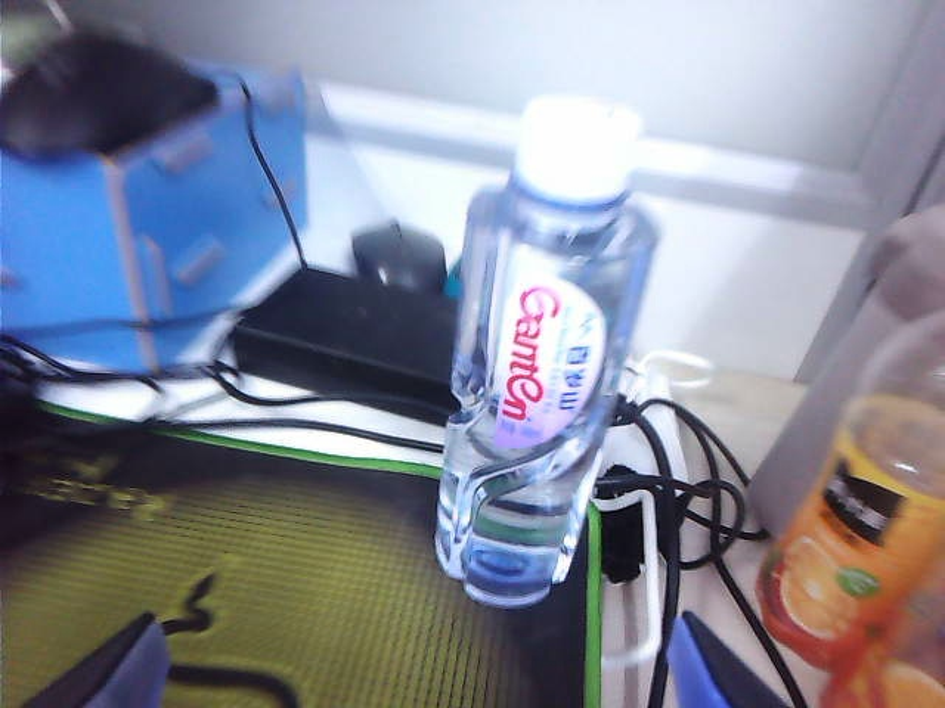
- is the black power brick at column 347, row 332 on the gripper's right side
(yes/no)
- No
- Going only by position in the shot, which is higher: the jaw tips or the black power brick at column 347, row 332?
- In the shot, the black power brick at column 347, row 332 appears higher than the jaw tips.
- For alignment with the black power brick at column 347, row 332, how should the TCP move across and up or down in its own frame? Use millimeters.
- Shift 67 mm to the left and 95 mm down.
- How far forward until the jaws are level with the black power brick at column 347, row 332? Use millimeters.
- Around 244 mm to go.
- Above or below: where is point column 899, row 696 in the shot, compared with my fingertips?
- In the shot, point column 899, row 696 is below the fingertips.
